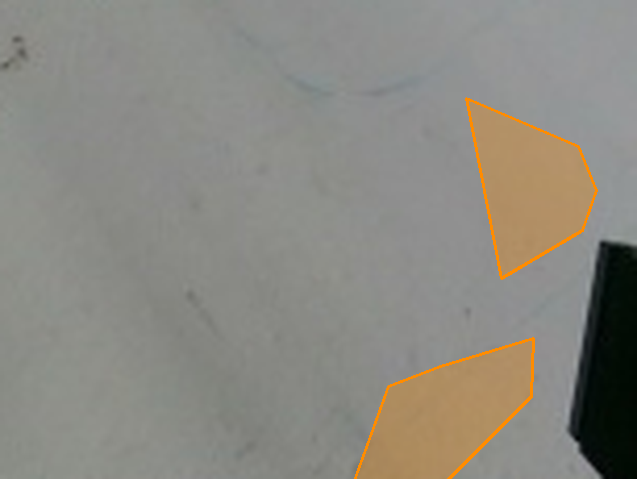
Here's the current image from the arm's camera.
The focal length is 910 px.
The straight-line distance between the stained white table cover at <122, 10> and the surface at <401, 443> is 0.152 m.
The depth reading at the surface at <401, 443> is 0.259 m.
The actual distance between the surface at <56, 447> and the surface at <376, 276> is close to 0.103 m.
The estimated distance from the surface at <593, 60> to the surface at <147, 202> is 0.137 m.
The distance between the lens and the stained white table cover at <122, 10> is 0.273 m.
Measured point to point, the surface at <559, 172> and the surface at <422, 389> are 0.075 m apart.
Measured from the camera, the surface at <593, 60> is 0.287 m away.
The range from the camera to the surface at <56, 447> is 0.246 m.
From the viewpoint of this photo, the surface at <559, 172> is 0.279 m away.
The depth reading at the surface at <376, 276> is 0.267 m.
